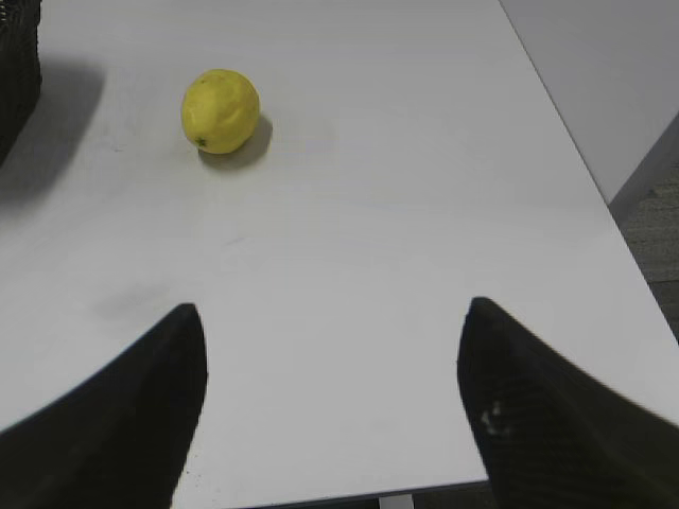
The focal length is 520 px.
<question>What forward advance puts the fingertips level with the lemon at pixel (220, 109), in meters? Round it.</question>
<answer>0.30</answer>
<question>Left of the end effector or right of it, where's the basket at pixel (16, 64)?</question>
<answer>left</answer>
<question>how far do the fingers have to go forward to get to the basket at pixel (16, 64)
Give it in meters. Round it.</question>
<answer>0.32</answer>
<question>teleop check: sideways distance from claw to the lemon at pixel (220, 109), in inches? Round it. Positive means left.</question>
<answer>+3</answer>
